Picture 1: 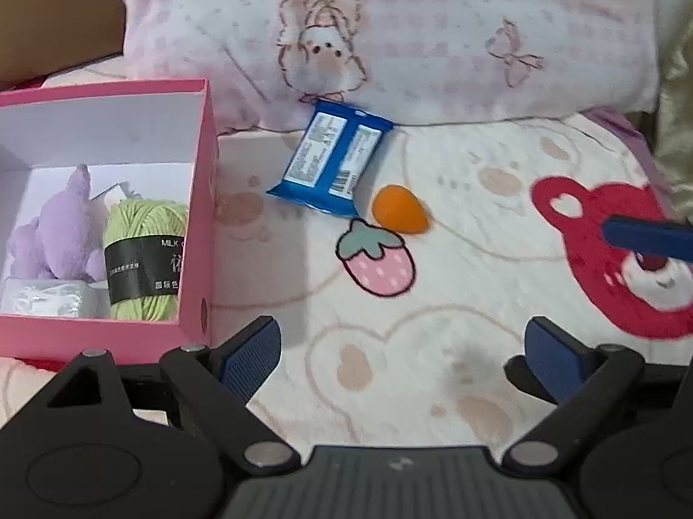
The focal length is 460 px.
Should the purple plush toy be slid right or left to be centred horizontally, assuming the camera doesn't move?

right

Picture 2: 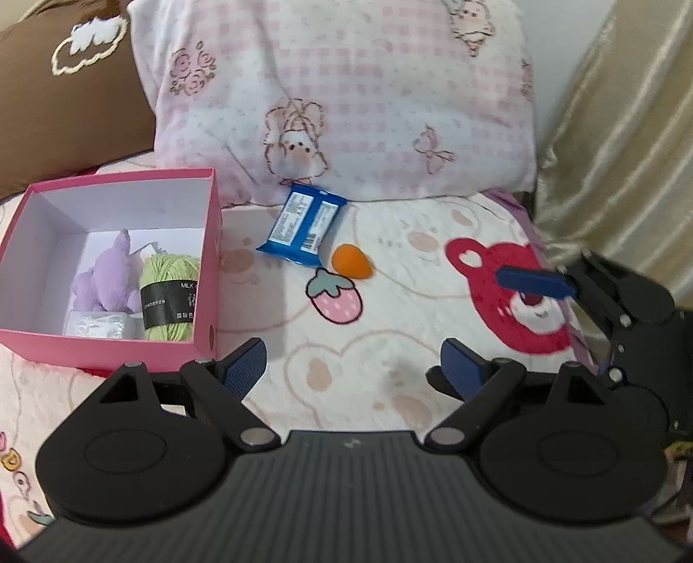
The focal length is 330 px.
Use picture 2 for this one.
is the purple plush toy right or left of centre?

left

